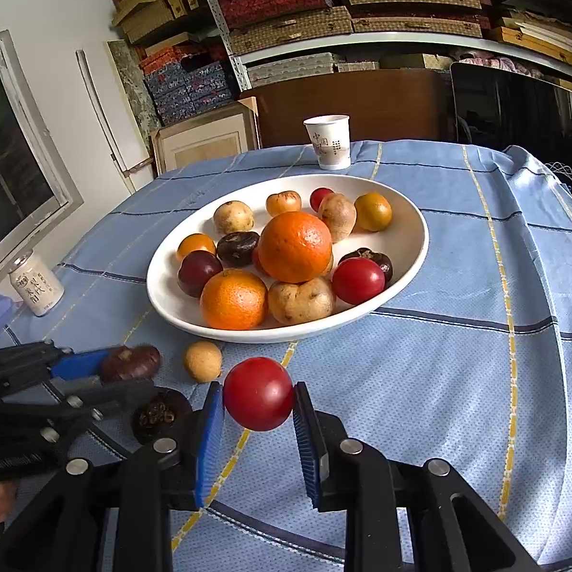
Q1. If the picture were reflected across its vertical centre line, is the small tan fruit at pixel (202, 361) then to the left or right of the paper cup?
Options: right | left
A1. right

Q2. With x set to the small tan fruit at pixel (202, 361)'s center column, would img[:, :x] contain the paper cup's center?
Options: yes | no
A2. no

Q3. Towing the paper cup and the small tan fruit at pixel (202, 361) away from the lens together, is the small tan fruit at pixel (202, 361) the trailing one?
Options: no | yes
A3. yes

